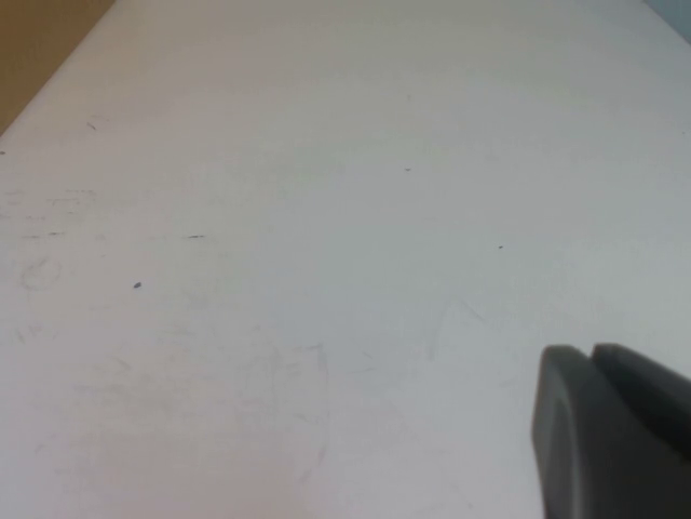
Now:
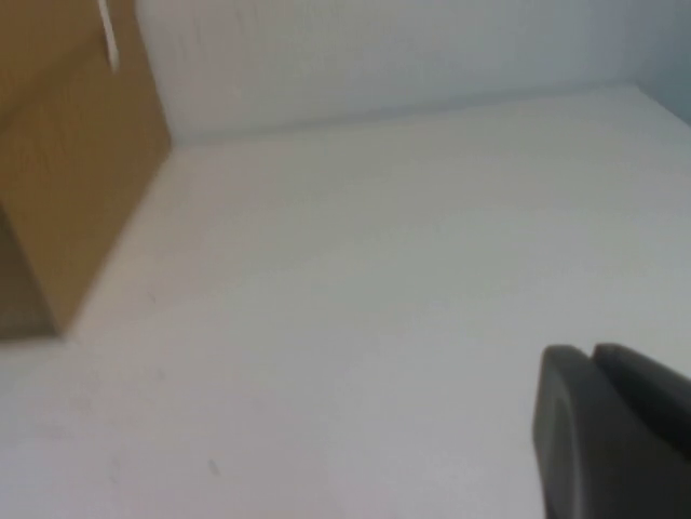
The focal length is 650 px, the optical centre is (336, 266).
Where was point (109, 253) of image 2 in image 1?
[49, 81]
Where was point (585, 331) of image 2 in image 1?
[548, 218]
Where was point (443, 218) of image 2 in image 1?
[417, 90]
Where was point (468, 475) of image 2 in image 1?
[414, 342]
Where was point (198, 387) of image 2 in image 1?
[139, 231]
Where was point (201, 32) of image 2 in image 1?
out of view
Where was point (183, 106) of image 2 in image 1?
out of view
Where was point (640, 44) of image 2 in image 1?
out of view
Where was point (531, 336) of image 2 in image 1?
[494, 218]
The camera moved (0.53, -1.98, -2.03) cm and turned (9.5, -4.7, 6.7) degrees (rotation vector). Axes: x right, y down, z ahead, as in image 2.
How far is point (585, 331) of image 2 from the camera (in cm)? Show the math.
Same point in image 1: (548, 218)
Lens distortion: small
With the camera's turn undone = (548, 218) rotated by (-9.5, 4.7, -6.7) degrees = (607, 298)
Shift in y = 298 - 331 = -33 px
Pixels from centre = 298 - 266 = 32 px
Depth = (focal length * move down - pixels from centre * move ahead) / shift = (650 * (-1.98) - 32 * (-2.03)) / (-33) = (-1287 - (-64.96)) / (-33) = -1222.04 / (-33) = 37.0 cm
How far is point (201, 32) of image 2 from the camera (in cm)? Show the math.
Same point in image 1: out of view, so can't triangulate
Estimated depth: about 69.3 cm
